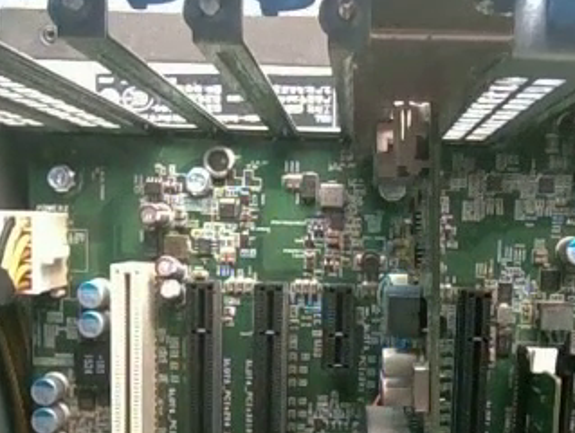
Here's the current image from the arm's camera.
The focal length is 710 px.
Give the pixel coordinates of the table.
not in frame
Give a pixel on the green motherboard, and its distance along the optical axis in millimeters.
<273, 226>, 219 mm
